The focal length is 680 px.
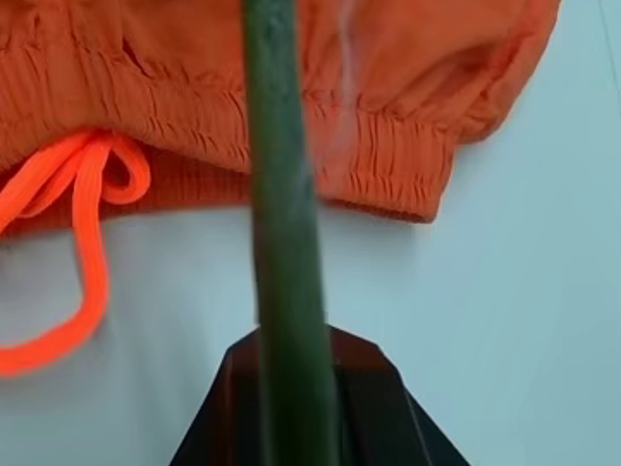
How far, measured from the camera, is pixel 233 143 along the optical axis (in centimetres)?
15.1

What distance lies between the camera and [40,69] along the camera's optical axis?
13.2 centimetres

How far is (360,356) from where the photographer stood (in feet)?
0.257

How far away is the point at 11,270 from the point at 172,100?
0.051 meters

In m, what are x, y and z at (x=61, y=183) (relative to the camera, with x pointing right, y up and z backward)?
(-0.052, 0.010, -0.137)

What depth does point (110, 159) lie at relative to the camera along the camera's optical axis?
14.9cm

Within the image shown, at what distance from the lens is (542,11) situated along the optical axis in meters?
0.221

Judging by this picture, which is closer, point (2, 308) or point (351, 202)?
point (2, 308)

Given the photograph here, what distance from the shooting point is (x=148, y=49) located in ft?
0.478

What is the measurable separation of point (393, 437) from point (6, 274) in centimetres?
10.5

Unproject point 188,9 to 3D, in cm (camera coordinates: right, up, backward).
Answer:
(-2.7, 4.9, -15.2)

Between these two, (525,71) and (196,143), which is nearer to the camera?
(196,143)

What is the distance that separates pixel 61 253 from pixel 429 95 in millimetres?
107

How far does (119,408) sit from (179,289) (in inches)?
1.26

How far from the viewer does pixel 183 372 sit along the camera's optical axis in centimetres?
16.2

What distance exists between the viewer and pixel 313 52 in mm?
167

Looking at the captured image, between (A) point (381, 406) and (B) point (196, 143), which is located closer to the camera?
(A) point (381, 406)
